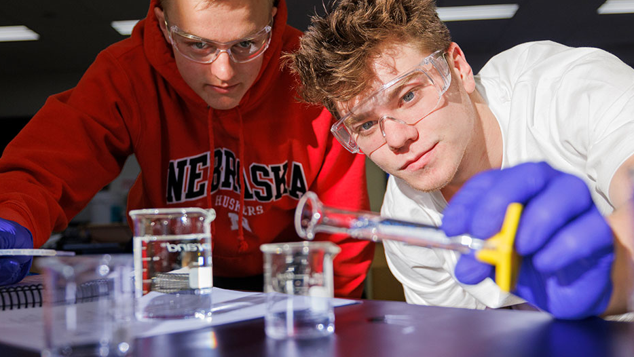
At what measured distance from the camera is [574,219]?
75cm

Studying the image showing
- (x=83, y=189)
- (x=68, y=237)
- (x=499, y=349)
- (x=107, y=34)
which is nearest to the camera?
(x=499, y=349)

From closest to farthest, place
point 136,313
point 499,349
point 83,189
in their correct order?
point 499,349 < point 136,313 < point 83,189

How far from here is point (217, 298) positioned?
1.17m

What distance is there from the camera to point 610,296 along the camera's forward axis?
79 centimetres

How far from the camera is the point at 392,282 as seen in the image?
99.9 inches

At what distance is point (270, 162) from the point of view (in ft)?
5.89

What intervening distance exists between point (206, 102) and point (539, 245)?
117cm

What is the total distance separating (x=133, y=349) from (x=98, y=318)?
12 centimetres

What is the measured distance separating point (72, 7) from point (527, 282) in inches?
226

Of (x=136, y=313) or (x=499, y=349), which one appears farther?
(x=136, y=313)

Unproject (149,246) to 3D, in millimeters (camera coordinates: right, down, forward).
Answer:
(-259, 106, 1017)

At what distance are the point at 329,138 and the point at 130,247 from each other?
2079mm

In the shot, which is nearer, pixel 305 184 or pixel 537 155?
pixel 537 155

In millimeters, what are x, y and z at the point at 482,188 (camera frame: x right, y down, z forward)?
(200, 12, 767)

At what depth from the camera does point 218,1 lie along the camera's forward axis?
61.0 inches

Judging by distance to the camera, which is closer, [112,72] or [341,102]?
[341,102]

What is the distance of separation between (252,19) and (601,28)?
6.12 meters

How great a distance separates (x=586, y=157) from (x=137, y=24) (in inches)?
52.6

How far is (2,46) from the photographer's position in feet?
23.0

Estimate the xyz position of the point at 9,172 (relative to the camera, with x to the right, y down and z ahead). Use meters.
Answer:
(-0.73, -0.02, 1.57)

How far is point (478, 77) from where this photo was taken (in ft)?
5.30

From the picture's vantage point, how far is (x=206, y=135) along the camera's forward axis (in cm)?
183
